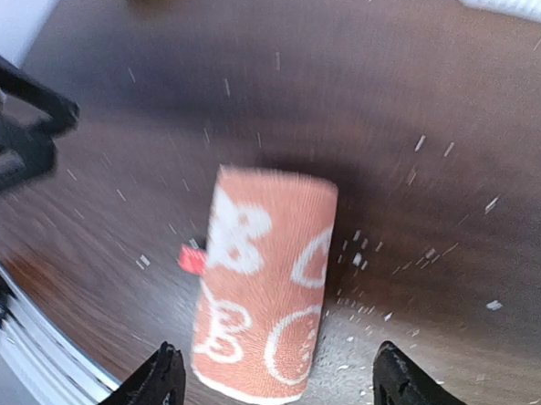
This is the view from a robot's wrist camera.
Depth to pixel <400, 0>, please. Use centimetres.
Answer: Roughly 21.4 cm
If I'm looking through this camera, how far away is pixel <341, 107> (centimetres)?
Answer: Roughly 21.6 cm
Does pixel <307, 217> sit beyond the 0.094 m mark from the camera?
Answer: Yes
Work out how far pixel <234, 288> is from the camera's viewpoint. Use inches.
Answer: Roughly 6.6 in
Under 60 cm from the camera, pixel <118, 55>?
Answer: Yes
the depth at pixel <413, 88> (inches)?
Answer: Roughly 7.9 in
